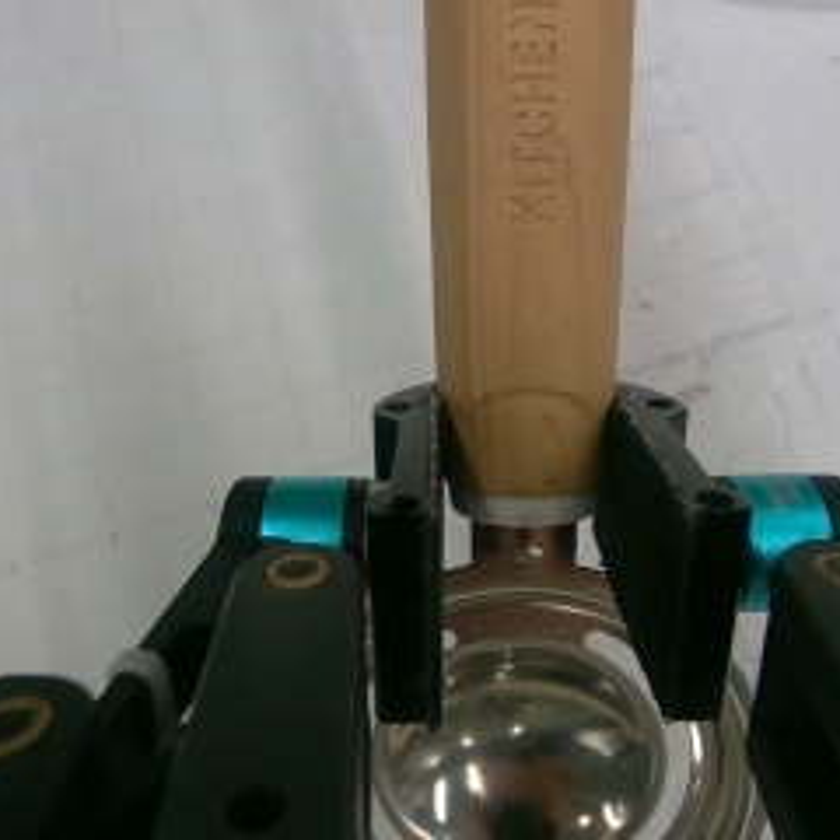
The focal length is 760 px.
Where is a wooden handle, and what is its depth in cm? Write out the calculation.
Position in the image: (530, 57)
Edges: (435, 264), (621, 264)
Size in the image = 621 − 435 = 186 px
Actual size ≈ 2.3 cm
Depth = focal length × actual size ÷ size in the image = 760 × 2.3 ÷ 186 = 9.4 cm
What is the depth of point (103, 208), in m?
0.20
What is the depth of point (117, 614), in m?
0.17
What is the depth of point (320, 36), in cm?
21.5
